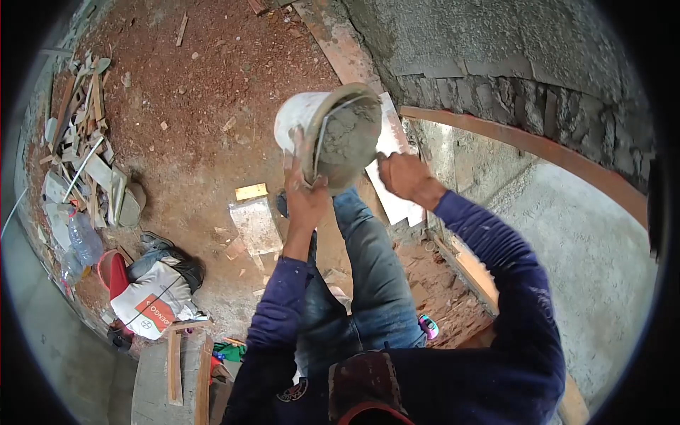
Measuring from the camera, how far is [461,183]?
4.054 ft

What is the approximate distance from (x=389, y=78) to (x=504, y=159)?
1.217 metres

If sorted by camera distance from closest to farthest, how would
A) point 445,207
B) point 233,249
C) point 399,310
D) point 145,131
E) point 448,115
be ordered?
point 445,207
point 399,310
point 448,115
point 145,131
point 233,249

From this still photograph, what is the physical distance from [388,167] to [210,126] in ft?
2.733

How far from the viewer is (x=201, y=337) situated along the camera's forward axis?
141.8 centimetres

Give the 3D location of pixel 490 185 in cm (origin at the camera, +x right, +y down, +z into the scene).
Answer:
(115.9, -16.8, 128.5)

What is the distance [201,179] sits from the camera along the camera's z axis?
3.071 feet

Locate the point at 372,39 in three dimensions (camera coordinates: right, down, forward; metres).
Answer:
(0.156, -0.650, 0.640)

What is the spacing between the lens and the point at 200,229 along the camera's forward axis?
42.28 inches

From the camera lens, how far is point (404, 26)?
45.6cm

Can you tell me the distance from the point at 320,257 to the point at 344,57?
1.103 meters

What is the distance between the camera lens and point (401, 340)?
431mm

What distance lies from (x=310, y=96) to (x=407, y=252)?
1308 millimetres

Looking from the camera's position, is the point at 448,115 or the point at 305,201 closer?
the point at 305,201

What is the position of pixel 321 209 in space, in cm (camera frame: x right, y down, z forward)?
(-1.9, 0.2, 36.7)

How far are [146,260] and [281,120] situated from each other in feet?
3.807

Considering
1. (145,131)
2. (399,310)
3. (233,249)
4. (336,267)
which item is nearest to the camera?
(399,310)

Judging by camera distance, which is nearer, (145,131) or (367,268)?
(367,268)

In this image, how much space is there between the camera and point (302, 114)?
0.379 m

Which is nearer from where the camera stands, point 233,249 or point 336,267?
point 233,249

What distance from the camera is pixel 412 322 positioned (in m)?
0.464

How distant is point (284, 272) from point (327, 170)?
28.4 centimetres

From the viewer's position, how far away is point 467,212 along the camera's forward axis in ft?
1.054
